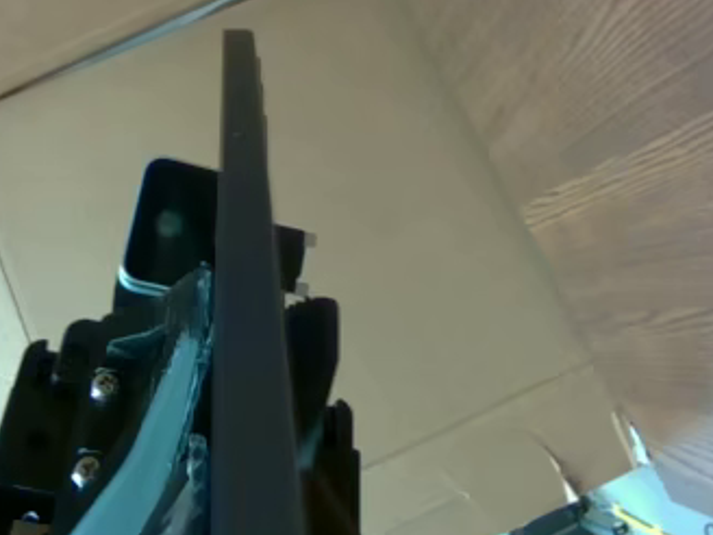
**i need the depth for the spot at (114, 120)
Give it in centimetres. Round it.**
94

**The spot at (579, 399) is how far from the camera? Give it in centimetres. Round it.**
97

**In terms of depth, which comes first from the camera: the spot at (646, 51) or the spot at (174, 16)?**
spot at (646, 51)

